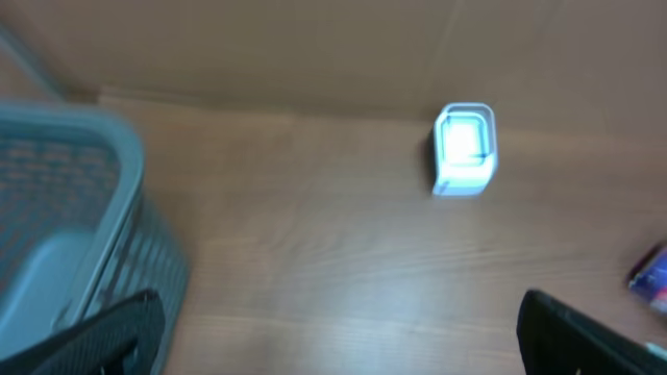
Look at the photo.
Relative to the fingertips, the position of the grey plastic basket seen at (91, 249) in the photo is higher.
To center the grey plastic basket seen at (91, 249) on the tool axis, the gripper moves 18.2cm left and 7.9cm down.
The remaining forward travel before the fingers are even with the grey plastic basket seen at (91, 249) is 13.4cm.
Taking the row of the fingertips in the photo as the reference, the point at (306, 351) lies below it.
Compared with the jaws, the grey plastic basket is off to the left.
